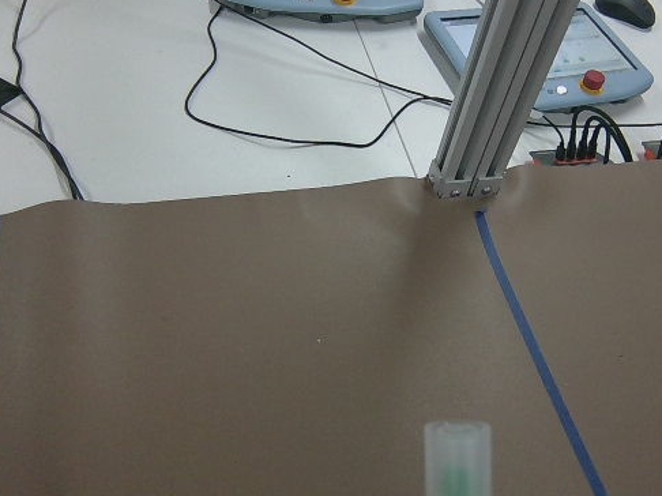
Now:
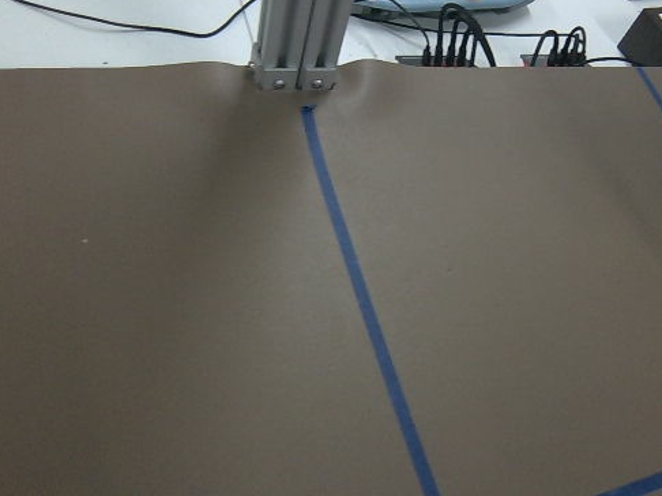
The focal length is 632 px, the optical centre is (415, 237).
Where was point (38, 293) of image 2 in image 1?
[291, 386]
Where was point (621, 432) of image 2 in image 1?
out of view
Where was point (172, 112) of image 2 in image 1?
[370, 223]
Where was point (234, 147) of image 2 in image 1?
[424, 252]
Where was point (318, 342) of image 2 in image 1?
[517, 426]
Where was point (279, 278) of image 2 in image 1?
[477, 368]
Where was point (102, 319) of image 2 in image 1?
[343, 408]
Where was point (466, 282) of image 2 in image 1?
[637, 367]
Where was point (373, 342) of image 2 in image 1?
[565, 425]
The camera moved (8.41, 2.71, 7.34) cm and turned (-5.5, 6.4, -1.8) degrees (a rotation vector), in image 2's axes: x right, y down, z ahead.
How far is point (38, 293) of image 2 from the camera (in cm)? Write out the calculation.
Same point in image 1: (291, 386)
Lens distortion: small
With the camera's turn undone = (291, 386) rotated by (5.5, -6.4, 1.8) degrees = (215, 321)
Shift in x = 215 − 38 = 177 px
Pixels from centre = 215 − 415 = -200 px
Depth = (focal length × move right − pixels from centre × move ahead) / shift = (632 × 8.41 − (-200) × 7.34) / 177 = (5315.12 − (-1468)) / 177 = 6783.12 / 177 = 38.3 cm
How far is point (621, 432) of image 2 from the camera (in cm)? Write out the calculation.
Same point in image 1: out of view, so can't triangulate
Depth by eye ≈ 45.5 cm
